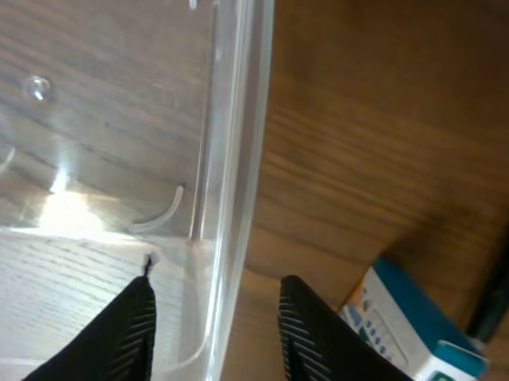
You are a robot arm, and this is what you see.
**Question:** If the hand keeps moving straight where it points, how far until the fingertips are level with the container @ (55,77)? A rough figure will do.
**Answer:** 0.12 m

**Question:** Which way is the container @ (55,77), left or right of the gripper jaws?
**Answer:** left

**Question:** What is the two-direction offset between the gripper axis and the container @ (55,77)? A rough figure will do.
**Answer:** left 0.08 m, then up 0.03 m

